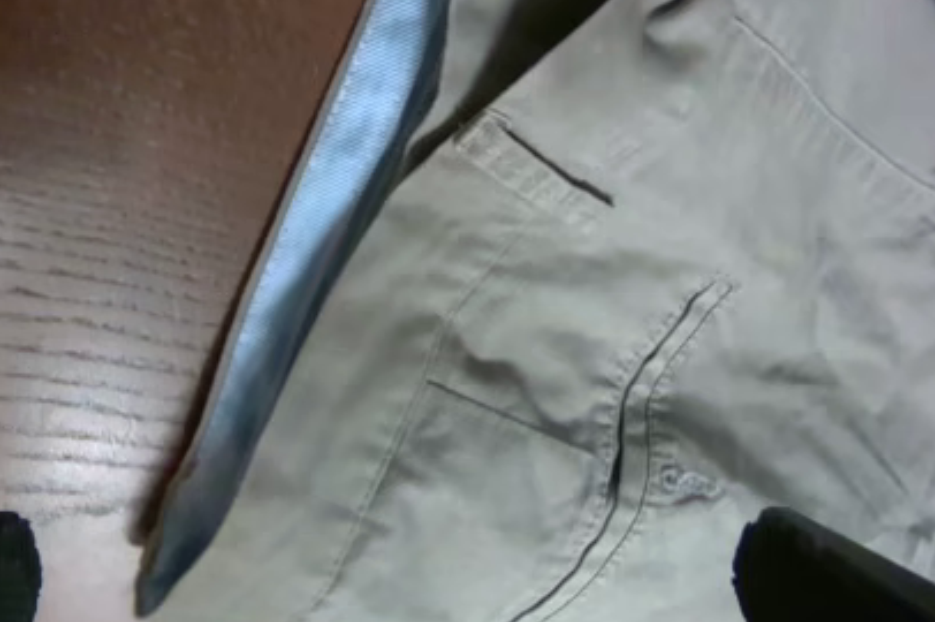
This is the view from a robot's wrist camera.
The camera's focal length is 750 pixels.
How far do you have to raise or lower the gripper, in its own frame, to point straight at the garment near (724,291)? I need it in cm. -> 3.4cm down
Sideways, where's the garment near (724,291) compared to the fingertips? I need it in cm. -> 10.7cm to the right
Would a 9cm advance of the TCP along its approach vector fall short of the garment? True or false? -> True
